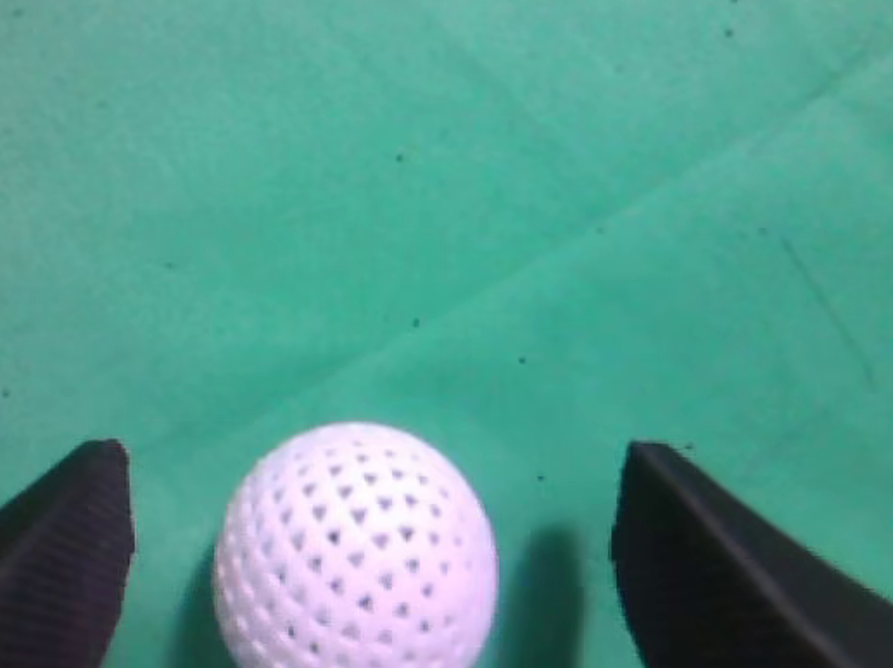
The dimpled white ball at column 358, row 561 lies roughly 1.6cm from the fingertips.
